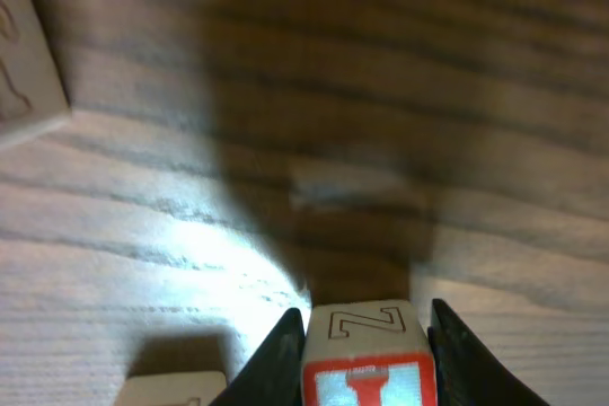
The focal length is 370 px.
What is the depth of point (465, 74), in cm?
8.7
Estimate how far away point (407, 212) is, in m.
0.100
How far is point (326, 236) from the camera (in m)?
0.099
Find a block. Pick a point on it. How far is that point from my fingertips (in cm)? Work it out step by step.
Where the fingertips would meet: at (356, 335), depth ≈ 9.5 cm
Block: at (367, 362), depth ≈ 7.6 cm
Ahead = object depth - fingertip depth = 7.6 - 9.5 = -1.9 cm
Right of the fingertips ≈ 0.2 cm
Down from the fingertips ≈ -0.1 cm
Distance = √(ahead² + right² + down²) = √((-1.9)² + 0.2² + (-0.1)²) = 1.9 cm
